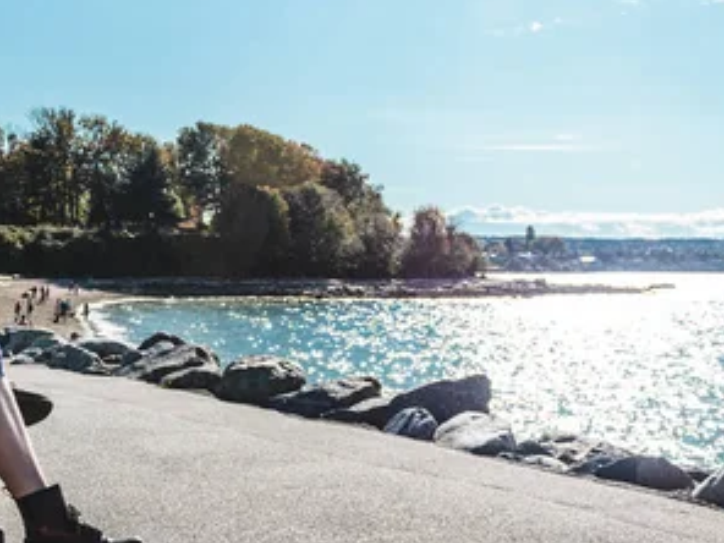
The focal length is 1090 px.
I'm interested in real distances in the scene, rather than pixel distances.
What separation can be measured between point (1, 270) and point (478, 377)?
7014cm

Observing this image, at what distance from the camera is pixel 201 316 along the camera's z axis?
6339 cm

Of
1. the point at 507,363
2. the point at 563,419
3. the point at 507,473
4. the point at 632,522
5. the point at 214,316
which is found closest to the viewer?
the point at 632,522

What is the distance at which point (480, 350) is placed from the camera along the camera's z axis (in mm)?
50381

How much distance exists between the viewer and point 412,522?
20.4 ft

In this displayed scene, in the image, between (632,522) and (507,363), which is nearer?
(632,522)

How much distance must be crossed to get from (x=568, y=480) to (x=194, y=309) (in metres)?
63.7

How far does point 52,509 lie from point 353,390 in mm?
7770

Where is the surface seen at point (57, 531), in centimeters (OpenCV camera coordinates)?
(-96, 83, 340)

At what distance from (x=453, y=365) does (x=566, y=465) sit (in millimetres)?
32732

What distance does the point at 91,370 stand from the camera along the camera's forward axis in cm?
1450

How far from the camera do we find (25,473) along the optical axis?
3.32 m

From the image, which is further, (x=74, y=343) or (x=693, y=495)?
(x=74, y=343)

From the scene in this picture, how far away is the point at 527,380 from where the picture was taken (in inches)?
1548

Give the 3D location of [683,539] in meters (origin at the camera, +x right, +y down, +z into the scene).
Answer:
(1.73, 1.45, 6.22)

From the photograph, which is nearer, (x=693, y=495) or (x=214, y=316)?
(x=693, y=495)

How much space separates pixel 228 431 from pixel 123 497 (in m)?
2.42

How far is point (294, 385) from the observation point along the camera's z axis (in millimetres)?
11668

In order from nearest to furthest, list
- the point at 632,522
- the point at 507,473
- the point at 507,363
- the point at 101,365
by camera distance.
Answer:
the point at 632,522 → the point at 507,473 → the point at 101,365 → the point at 507,363

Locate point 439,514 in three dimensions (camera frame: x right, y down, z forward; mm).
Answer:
(431, 1396, 6412)

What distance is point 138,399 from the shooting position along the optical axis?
11.0 meters

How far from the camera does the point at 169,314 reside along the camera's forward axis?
63144 mm

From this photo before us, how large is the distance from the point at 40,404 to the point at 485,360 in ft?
138
